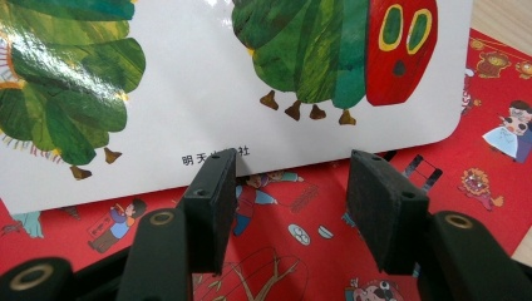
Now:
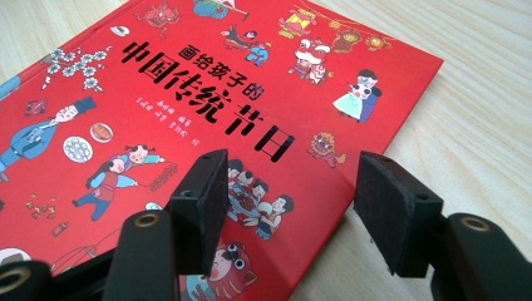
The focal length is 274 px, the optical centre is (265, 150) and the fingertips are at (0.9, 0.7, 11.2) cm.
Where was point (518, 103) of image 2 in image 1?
out of view
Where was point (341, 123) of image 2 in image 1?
[495, 160]
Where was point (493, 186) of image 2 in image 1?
out of view
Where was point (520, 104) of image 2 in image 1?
out of view
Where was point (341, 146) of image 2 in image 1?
[497, 186]
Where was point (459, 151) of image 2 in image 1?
out of view
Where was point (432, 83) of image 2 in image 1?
out of view
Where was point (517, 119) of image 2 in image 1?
out of view
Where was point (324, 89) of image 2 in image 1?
[470, 119]
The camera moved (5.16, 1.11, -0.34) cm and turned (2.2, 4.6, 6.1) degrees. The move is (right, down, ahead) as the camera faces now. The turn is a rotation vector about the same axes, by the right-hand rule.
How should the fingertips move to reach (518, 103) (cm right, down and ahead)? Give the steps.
In image 1: out of view, so can't triangulate
Estimated depth ~ 13.7 cm
Right of the camera ~ 12.8 cm
Down from the camera ~ -2.4 cm
Offset = (right, down, depth) - fingertips = (12.8, -2.4, 13.7) - (0.9, 0.7, 11.2) = (11.9, -3.1, 2.5) cm
Between the fingers? no
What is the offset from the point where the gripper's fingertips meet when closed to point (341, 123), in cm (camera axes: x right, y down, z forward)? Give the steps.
In image 1: (495, 160)
Lens distortion: small
Corrected for the turn = (495, 160) rotated by (-2.2, -4.6, -6.1) degrees = (460, 148)
Shift in x = 460 - 341 = 119 px
Pixels from centre = 460 - 265 = 195 px
Depth = (focal length * move right - pixels from centre * move ahead) / shift = (274 * 5.16 - 195 * (-0.34)) / 119 = (1413.84 - (-66.3)) / 119 = 1480.14 / 119 = 12.4 cm
Right of the camera = (x - centre x) * depth / focal length = (341 - 265) * 12.4 / 274 = 3.4 cm
Down from the camera = (y - centre y) * depth / focal length = (123 - 150) * 12.4 / 274 = -1.2 cm
Offset = (right, down, depth) - fingertips = (3.4, -1.2, 12.4) - (0.9, 0.7, 11.2) = (2.5, -1.9, 1.2) cm
Between the fingers? no
